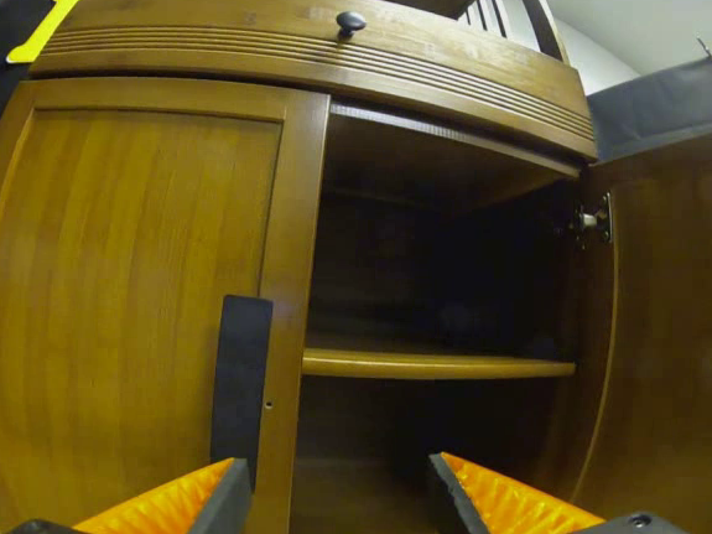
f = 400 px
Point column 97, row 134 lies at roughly 23.3 cm from the camera.
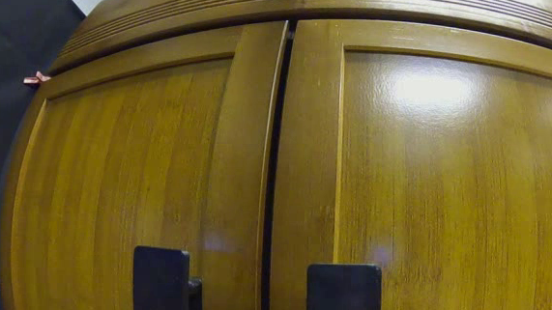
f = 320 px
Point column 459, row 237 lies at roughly 12.6 cm from the camera.
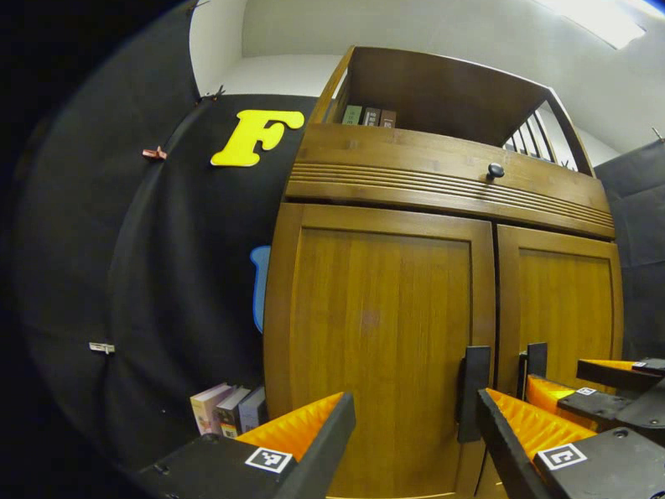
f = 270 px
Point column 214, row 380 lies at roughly 65.6 cm from the camera.
